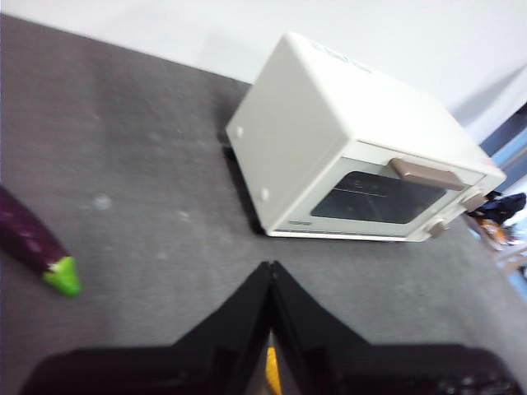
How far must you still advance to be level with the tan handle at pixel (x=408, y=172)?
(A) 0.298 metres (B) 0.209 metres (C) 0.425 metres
A
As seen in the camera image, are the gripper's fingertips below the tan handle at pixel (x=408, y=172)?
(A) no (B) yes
B
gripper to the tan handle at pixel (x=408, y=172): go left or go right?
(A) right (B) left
A
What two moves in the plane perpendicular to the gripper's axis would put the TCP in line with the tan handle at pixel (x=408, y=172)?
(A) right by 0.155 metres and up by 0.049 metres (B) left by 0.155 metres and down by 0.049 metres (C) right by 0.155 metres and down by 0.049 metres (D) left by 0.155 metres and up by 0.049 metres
C
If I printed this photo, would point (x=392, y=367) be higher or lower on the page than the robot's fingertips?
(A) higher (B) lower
B
